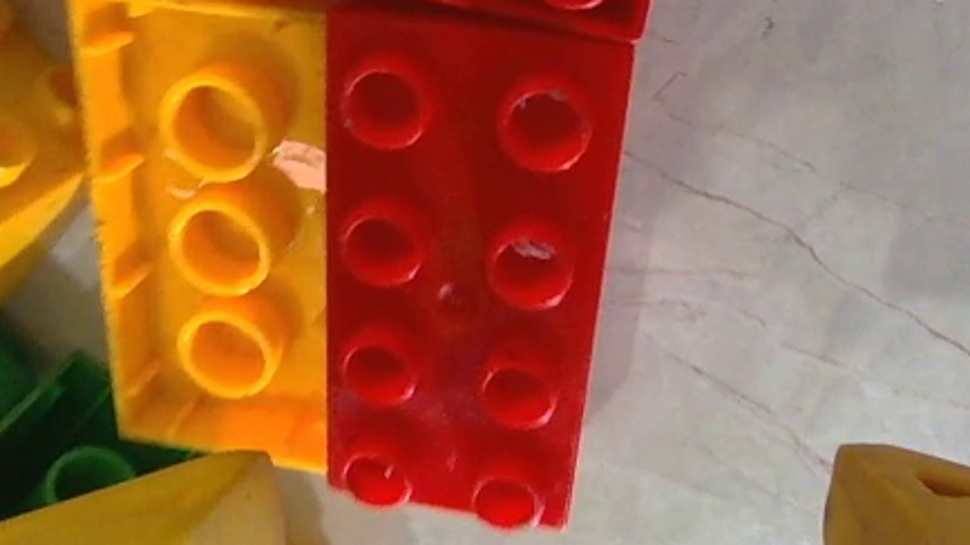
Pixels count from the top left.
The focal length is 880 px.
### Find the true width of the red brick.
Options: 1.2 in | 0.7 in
1.2 in

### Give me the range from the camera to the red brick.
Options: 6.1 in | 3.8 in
3.8 in

